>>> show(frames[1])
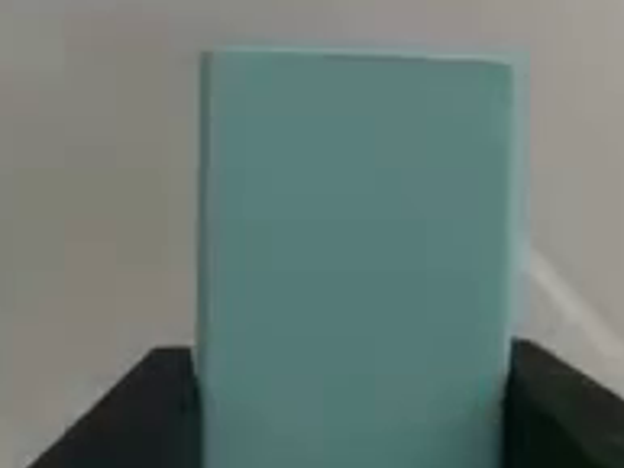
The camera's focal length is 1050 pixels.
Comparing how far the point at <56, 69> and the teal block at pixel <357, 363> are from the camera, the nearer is the teal block at pixel <357, 363>.
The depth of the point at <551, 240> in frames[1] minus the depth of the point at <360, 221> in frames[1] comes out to 0.072 m.
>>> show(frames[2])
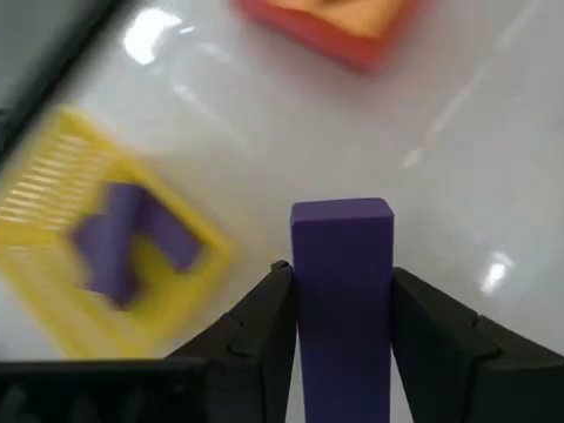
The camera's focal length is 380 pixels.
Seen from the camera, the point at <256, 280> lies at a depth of 0.262 m.
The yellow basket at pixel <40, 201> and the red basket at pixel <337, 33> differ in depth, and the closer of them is the red basket.
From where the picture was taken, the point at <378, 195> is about 0.246 m away.
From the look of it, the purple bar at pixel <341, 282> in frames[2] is 0.090 m from the camera.
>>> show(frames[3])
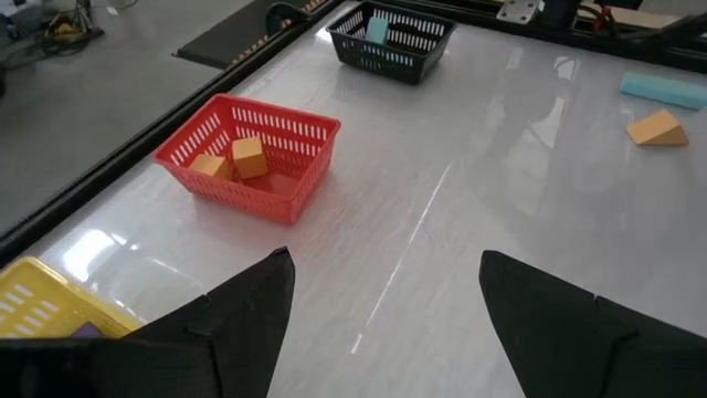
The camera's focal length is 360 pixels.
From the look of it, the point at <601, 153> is 0.399 m from the camera.
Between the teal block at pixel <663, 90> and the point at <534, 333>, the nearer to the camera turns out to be the point at <534, 333>.
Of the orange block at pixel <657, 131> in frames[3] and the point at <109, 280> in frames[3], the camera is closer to the point at <109, 280> in frames[3].
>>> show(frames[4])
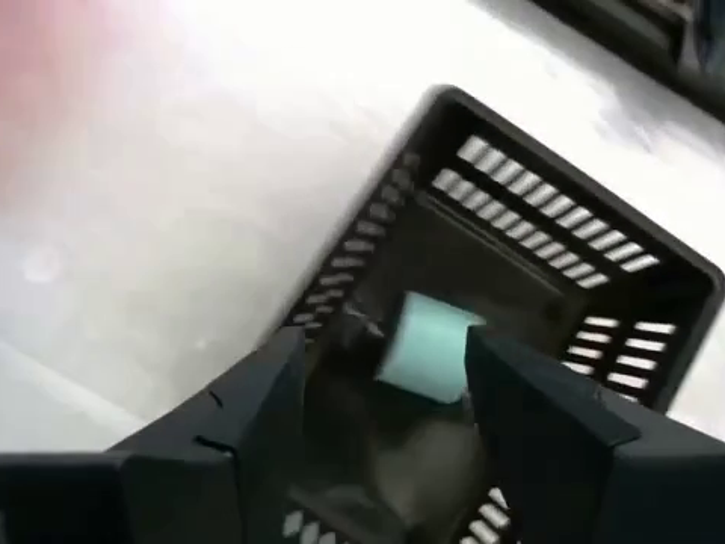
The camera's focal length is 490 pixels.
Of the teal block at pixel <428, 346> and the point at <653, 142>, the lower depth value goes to the teal block at pixel <428, 346>.
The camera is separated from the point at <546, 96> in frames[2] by 0.224 m.
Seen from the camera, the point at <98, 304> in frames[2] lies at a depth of 0.279 m.
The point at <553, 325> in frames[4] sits 0.201 m from the camera.
